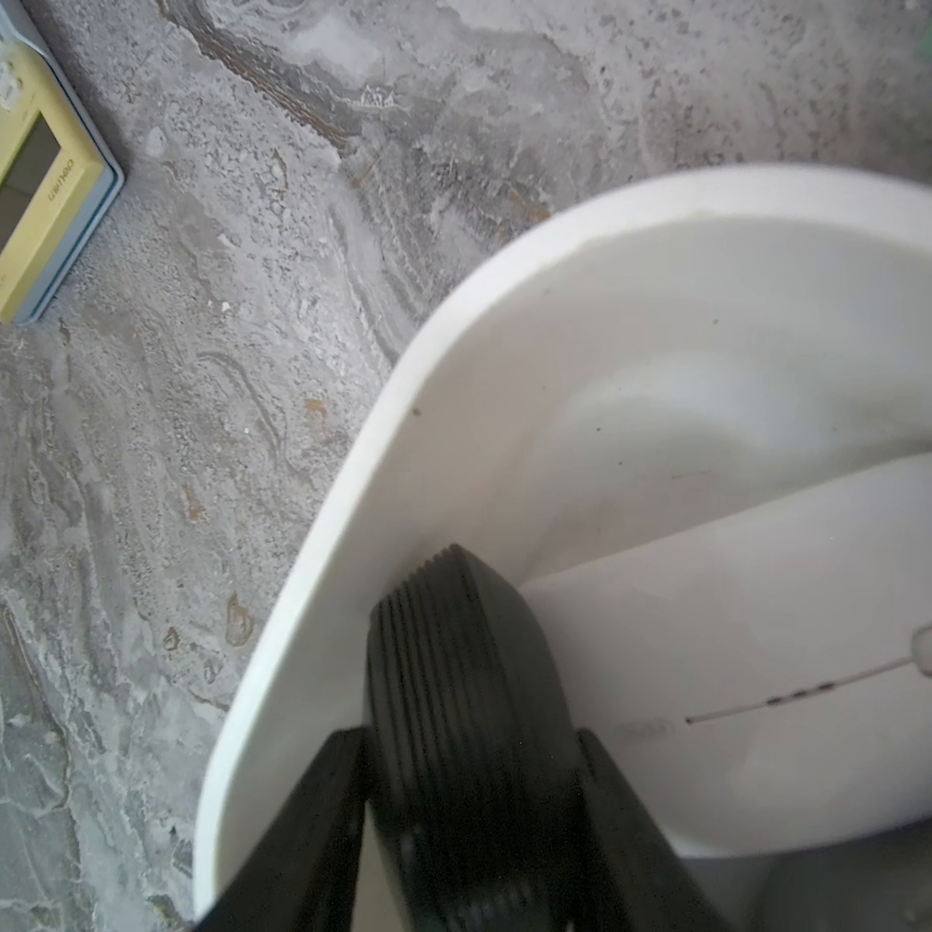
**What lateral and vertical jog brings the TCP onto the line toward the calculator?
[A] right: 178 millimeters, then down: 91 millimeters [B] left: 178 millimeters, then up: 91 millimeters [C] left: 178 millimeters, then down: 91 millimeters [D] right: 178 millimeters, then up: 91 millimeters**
[B]

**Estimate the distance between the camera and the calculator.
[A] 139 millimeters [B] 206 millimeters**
[B]

